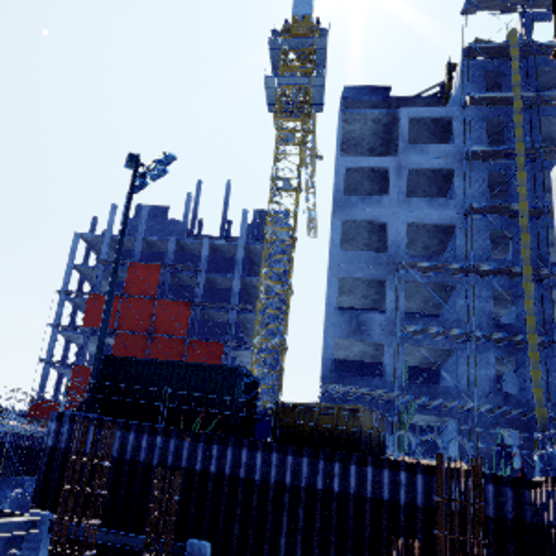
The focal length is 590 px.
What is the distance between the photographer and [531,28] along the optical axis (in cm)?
4412

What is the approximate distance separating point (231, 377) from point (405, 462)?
644 centimetres

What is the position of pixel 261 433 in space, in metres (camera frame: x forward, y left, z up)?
(32.59, 1.16, -8.32)

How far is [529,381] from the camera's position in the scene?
119 feet

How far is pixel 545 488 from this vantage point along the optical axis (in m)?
18.4

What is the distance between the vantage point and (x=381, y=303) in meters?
44.9

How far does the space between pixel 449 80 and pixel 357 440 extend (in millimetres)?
31899

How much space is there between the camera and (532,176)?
132 ft

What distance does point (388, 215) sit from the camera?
4001 cm

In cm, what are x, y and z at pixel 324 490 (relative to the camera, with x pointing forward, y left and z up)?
(1976, -129, -676)

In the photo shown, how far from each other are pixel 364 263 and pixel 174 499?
90.8ft

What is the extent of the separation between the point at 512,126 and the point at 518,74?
348 cm

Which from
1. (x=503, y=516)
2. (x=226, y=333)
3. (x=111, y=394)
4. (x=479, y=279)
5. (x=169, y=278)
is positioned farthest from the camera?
(x=169, y=278)

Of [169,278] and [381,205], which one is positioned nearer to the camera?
[381,205]

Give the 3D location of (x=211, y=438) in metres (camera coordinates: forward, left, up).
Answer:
(20.45, 2.43, -5.49)

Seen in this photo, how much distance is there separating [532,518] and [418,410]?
1658cm

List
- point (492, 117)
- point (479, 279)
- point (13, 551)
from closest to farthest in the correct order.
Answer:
point (13, 551), point (479, 279), point (492, 117)

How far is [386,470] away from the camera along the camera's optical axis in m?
19.8

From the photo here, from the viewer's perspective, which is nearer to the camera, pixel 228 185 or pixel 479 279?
pixel 479 279

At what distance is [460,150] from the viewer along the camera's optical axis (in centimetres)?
4128

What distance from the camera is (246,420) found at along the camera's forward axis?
2284 cm

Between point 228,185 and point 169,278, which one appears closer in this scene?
point 169,278

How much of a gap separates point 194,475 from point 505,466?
21.7 meters
